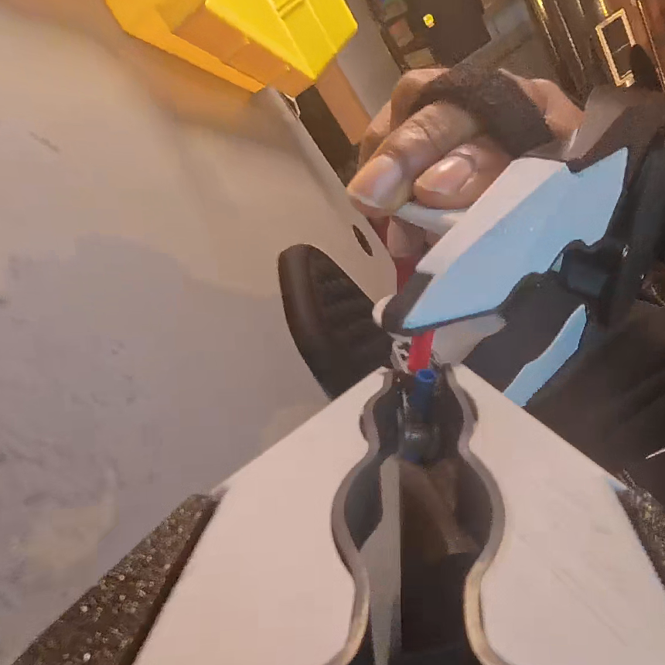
(1) hey which is further back, the point at column 212, row 1 or the point at column 266, row 128
Solution: point at column 266, row 128
(2) The point at column 557, row 267 — depth? Give it in m. Digits only.
Solution: 0.217
(3) In three-dimensional space, how far apart are the point at column 445, row 533 and the point at column 37, row 151? Give it in m. Digits only.
Solution: 0.293
(4) please estimate depth for the point at column 155, row 656
Give it in m. Digits only.
Solution: 0.070
(5) Judging by depth only, is the point at column 445, row 533 nearer to the viewer than the point at column 37, row 151?
Solution: nope
(6) So how far away from us is the point at column 523, row 622 in this picture? Give it in m. Digits only.
Solution: 0.068
(7) What distance separates the point at column 523, row 622 from the point at column 155, row 656? Give it in m. Digits only.
Solution: 0.043
